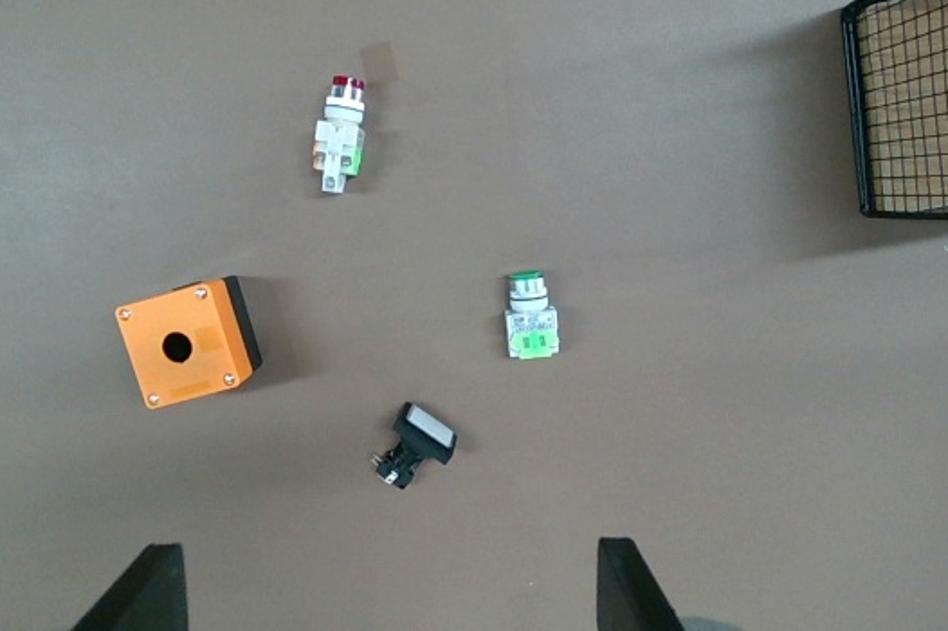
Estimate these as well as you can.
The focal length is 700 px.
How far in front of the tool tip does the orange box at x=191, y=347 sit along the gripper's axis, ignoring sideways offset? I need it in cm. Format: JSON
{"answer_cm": 33.1}
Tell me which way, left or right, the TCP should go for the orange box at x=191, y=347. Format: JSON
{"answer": "left"}
